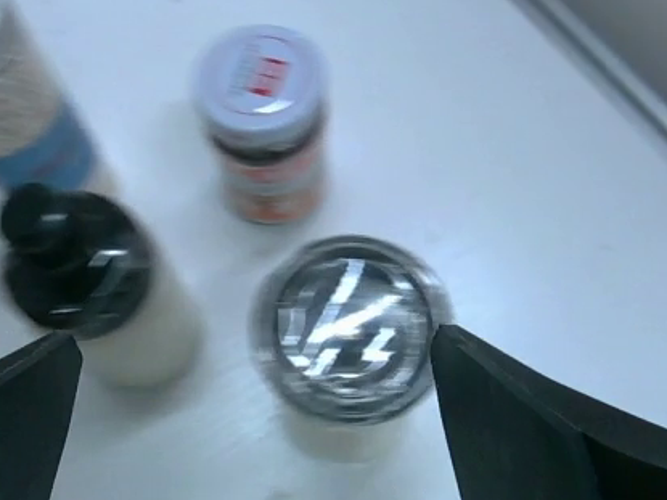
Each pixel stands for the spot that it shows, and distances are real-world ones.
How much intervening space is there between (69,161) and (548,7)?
32.5 cm

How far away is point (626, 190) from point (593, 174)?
0.019 metres

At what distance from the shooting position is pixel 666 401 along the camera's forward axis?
12.70 inches

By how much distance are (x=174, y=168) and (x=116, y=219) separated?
14.1cm

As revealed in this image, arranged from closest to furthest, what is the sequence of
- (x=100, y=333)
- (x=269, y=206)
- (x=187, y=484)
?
(x=100, y=333) < (x=187, y=484) < (x=269, y=206)

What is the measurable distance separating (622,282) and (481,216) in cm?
8.1

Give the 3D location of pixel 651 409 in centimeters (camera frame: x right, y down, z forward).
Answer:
(15.5, 7.8, 32.1)

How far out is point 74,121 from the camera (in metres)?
0.303

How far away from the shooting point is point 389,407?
0.193 m

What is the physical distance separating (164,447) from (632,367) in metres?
0.239

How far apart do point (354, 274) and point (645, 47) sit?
318mm

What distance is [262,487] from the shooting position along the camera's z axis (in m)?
0.303

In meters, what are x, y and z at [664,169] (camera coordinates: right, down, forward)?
(0.188, -0.046, 0.377)

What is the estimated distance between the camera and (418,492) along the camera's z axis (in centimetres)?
30.3

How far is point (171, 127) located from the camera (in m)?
0.389

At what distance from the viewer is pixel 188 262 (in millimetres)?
351

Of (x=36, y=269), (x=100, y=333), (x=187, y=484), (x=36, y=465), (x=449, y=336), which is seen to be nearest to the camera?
(x=36, y=465)

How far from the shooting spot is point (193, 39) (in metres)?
0.418

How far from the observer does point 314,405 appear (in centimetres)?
19.2

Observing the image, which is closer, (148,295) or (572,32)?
(148,295)

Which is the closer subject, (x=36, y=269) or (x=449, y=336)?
(x=449, y=336)

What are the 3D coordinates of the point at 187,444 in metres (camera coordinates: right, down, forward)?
(-0.074, 0.098, 0.310)

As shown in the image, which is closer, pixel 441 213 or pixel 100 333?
pixel 100 333
